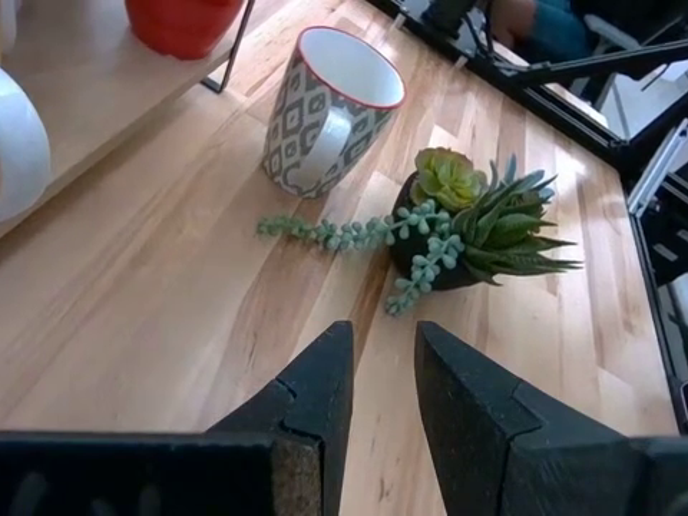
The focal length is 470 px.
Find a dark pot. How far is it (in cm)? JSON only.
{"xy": [453, 278], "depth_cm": 33.6}
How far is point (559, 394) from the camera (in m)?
0.383
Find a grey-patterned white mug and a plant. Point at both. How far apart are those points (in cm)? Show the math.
Grey-patterned white mug: pixel (364, 80), depth ≈ 35.2 cm
Plant: pixel (450, 184), depth ≈ 34.3 cm
Difference across the image ≈ 10.2 cm
Depth difference = 35.2 - 34.3 = 0.9 cm
Distance = √(difference across the image² + depth difference²) = √(10.2² + 0.9²) = 10.2 cm
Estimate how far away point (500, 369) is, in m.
0.080
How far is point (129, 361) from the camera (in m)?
0.246
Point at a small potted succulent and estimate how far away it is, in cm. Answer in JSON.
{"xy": [463, 224], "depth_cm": 32.0}
